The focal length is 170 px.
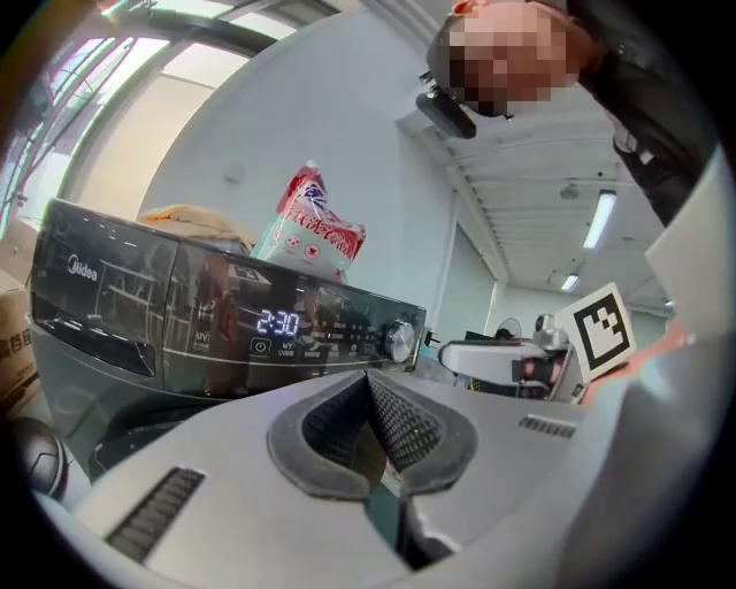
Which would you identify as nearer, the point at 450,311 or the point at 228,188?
the point at 228,188

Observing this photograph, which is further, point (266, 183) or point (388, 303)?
point (266, 183)

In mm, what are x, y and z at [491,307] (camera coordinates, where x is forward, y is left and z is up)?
(4543, -3732, -504)

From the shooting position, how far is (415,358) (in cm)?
32.5

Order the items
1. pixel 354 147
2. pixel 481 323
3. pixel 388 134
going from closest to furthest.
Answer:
pixel 354 147, pixel 388 134, pixel 481 323

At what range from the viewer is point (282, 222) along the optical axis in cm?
26.2

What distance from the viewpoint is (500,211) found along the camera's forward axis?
224.6cm

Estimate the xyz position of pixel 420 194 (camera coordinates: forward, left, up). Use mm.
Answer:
(1513, -514, 929)

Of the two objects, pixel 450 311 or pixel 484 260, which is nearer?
pixel 450 311

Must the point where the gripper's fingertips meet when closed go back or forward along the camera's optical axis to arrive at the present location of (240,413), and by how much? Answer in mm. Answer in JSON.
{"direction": "back", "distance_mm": 52}

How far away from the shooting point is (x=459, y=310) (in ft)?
8.99

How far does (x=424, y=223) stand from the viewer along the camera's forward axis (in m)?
1.61

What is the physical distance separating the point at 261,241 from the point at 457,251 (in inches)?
106.92

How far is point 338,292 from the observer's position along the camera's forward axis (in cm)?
19.7

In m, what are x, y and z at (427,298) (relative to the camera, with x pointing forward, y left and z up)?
(1.807, -0.647, -0.081)

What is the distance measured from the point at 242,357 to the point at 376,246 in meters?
1.20

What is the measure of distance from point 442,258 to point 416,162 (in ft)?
3.51

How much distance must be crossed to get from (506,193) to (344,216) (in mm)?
2427

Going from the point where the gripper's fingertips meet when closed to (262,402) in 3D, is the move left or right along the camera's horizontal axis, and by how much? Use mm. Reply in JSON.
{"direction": "left", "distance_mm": 59}

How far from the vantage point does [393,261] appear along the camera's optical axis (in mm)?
1388

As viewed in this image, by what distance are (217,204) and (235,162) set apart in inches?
8.93

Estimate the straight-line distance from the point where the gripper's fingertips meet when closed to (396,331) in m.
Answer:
0.15

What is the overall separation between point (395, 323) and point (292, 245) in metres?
0.20

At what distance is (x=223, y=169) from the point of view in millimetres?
578

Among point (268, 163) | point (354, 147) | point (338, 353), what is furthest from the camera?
point (354, 147)

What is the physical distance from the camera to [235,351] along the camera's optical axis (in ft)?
0.42

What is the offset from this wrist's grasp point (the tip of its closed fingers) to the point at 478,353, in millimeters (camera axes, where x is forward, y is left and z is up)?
(27, -94, -4)
